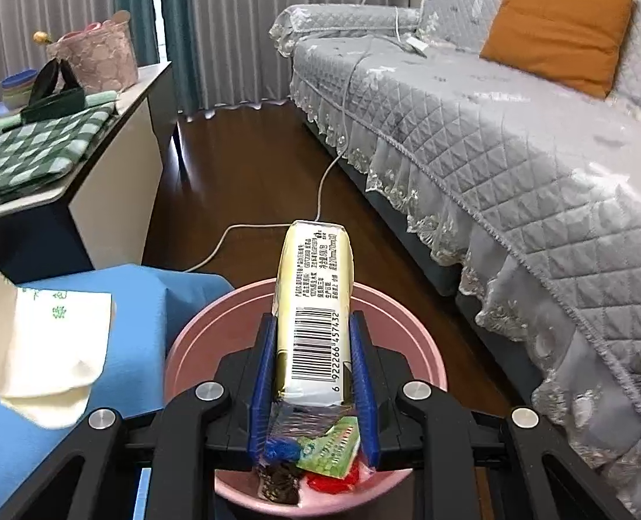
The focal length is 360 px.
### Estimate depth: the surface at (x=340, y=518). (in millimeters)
About 400 mm.

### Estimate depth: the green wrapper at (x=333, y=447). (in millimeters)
About 442 mm.

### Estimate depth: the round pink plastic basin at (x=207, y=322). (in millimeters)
About 352 mm.

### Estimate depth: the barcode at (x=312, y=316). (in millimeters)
About 114 mm.

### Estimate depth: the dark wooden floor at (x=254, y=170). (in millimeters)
About 1260 mm.

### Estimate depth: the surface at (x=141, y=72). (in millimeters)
About 967 mm.

